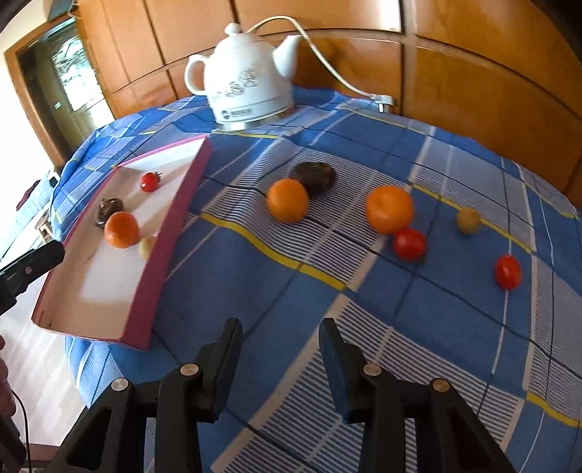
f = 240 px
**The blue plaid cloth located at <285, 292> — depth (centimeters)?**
Approximately 16.5 centimetres.

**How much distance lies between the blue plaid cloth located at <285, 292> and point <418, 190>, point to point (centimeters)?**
Approximately 17.8 centimetres.

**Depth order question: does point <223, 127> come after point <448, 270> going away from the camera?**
Yep.

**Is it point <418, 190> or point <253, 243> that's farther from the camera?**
Point <418, 190>.

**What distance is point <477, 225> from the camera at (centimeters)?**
Approximately 17.2 centimetres.

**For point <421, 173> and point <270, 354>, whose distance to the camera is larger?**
Point <421, 173>.

